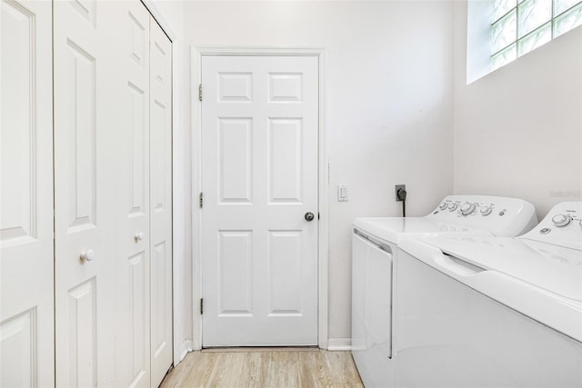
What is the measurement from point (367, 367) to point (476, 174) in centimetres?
126

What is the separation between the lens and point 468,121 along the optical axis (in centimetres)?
183

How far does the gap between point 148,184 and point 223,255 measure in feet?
2.37

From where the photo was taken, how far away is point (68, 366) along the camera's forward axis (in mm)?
888

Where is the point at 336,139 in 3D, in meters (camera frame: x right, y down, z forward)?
(0.30, -0.36, 1.96)

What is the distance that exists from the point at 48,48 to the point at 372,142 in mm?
1681

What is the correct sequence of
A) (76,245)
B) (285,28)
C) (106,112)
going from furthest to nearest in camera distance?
1. (285,28)
2. (106,112)
3. (76,245)

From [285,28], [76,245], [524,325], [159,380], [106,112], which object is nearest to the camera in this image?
[524,325]

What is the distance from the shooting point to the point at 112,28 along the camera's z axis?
113cm

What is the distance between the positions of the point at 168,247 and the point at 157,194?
1.16 feet

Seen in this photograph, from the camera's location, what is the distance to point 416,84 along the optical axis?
6.48 ft

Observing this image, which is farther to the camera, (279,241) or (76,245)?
(279,241)

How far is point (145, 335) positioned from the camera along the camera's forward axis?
1.42m

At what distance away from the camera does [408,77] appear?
1973 mm

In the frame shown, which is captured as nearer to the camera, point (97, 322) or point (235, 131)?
point (97, 322)

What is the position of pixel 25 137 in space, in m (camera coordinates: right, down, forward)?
(-0.67, -0.14, 0.74)

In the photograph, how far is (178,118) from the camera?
1.84 m

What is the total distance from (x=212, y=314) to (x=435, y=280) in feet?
5.01

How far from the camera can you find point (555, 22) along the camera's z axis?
1358 mm

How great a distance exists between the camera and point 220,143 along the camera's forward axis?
195cm

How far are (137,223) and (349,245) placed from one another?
4.20 feet

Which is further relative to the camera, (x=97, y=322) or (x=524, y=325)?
(x=97, y=322)

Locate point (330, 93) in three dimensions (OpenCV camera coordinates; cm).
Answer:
(26, -67, 195)
